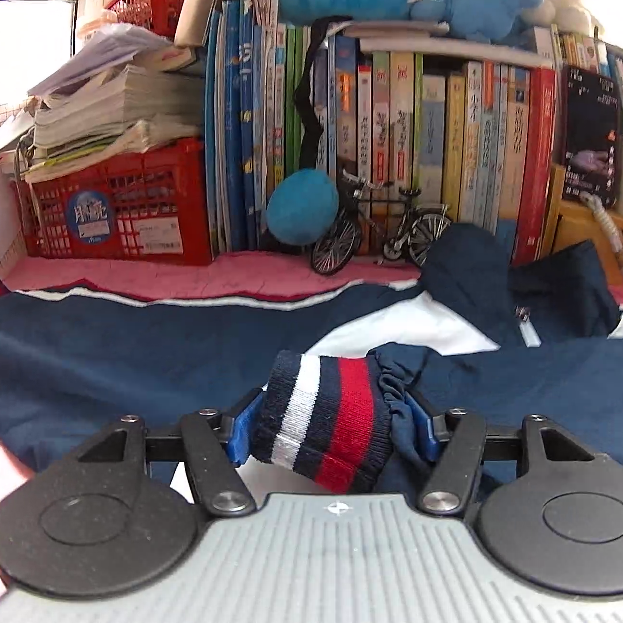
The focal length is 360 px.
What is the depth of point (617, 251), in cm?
26.9
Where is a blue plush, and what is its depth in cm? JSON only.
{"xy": [302, 208], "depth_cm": 31.4}
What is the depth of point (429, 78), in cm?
30.1
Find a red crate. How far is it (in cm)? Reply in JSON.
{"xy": [132, 206], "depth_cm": 35.0}
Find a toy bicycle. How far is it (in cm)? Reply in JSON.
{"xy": [424, 221], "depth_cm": 34.8}
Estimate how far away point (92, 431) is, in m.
0.143
